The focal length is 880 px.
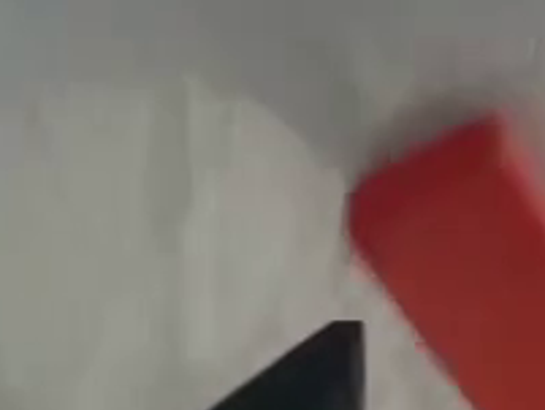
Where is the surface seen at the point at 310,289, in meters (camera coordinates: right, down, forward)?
(0.007, 0.014, 0.145)

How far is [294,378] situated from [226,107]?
5.4 centimetres

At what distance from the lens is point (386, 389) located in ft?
0.498

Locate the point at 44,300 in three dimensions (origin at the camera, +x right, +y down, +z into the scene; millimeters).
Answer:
(-35, 15, 149)

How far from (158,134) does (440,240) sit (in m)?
0.044

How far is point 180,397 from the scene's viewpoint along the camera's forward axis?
0.157 meters

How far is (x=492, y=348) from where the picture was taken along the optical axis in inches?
5.39

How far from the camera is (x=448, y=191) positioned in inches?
4.93

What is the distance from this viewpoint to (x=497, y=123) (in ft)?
0.415

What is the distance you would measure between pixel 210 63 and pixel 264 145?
0.047 ft

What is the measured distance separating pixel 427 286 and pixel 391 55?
0.115 ft

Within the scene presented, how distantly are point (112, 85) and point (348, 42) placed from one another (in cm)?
3.4

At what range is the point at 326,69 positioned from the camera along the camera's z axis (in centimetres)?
12.7

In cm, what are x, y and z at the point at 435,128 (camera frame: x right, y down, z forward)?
(2.4, -1.1, 12.9)

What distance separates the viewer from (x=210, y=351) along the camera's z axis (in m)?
0.152

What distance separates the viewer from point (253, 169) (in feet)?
0.446

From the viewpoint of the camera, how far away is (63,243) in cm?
14.3
